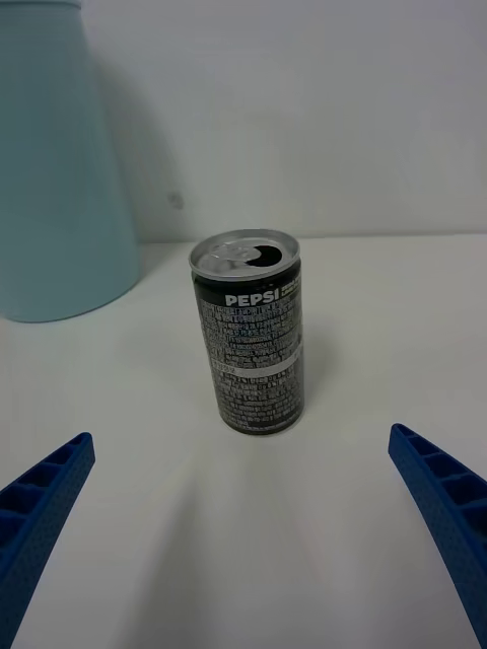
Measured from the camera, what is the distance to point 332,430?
22.2cm

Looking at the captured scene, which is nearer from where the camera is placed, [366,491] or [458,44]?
[366,491]

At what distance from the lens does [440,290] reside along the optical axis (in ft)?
1.06

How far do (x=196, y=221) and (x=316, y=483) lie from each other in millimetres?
333

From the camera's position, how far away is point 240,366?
19.5 centimetres

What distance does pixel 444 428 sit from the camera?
214 mm

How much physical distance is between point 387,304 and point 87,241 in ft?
0.82

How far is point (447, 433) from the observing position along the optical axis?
21.1 cm

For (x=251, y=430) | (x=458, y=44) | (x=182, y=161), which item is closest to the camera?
(x=251, y=430)

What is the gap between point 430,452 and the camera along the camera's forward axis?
126mm

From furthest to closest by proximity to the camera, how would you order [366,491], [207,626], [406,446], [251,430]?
[251,430], [366,491], [207,626], [406,446]

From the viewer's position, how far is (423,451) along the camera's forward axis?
128mm

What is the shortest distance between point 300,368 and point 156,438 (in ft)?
0.30

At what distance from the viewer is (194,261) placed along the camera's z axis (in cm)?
18.6

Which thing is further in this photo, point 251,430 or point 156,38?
point 156,38

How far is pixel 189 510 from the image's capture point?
19.2 cm

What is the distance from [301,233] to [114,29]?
261 millimetres

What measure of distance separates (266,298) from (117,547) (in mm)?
132

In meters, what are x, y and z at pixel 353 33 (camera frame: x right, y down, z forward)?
(0.096, -0.248, 0.332)

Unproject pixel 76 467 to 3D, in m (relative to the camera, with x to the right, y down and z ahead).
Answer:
(-0.051, 0.044, 0.124)

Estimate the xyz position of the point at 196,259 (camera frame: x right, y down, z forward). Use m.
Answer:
(-0.020, -0.032, 0.188)

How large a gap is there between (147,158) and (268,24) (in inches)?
6.58

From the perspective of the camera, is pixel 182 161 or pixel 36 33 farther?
pixel 182 161
